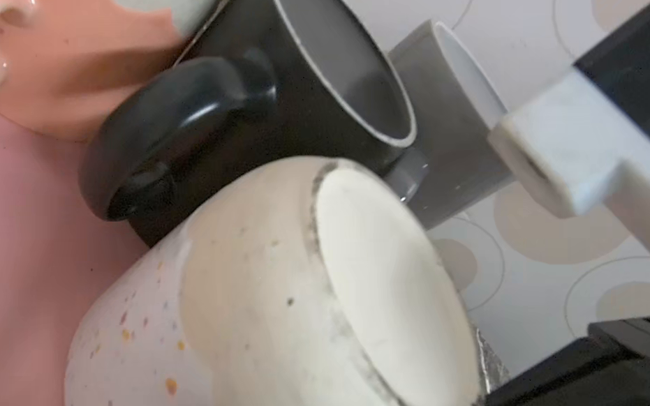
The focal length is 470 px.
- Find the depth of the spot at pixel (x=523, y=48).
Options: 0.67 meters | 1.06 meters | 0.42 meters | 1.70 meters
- 0.42 meters
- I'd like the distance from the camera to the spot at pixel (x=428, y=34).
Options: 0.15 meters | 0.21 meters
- 0.21 meters
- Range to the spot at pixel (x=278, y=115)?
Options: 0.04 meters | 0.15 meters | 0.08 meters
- 0.15 meters
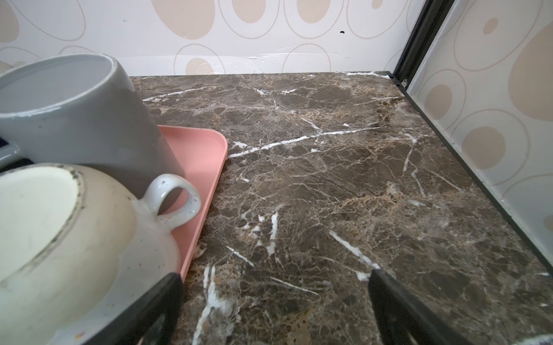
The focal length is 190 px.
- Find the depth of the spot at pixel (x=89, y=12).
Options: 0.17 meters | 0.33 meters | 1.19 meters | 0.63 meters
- 0.33 meters
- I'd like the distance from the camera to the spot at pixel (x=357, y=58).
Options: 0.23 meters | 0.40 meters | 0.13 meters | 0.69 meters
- 0.40 meters
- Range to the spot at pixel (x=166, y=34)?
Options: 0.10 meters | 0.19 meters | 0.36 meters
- 0.36 meters
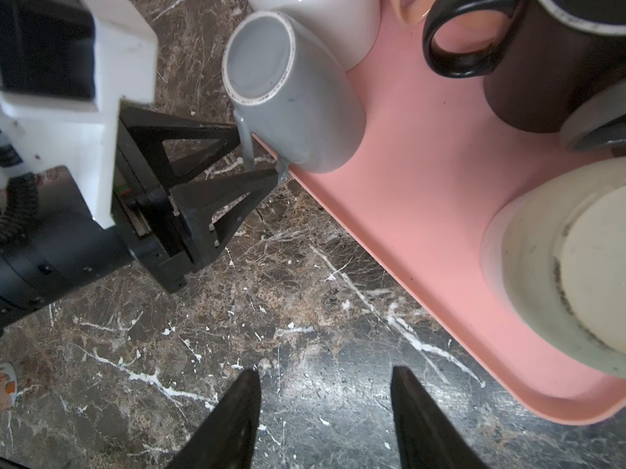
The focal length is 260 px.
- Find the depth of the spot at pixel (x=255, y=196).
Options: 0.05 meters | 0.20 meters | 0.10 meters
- 0.20 meters
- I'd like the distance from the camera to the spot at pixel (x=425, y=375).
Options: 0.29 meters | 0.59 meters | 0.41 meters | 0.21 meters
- 0.21 meters
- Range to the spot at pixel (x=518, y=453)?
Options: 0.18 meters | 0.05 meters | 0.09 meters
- 0.18 meters
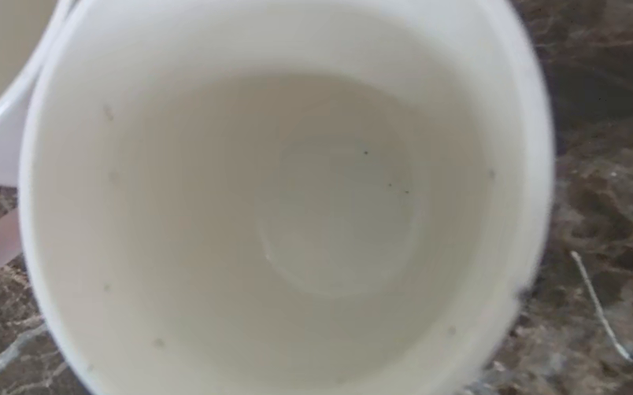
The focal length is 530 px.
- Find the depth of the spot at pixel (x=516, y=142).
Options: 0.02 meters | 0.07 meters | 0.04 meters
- 0.07 meters
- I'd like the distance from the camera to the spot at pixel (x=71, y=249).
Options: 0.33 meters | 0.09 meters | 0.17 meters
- 0.09 meters
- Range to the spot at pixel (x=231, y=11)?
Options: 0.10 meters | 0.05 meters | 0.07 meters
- 0.10 meters
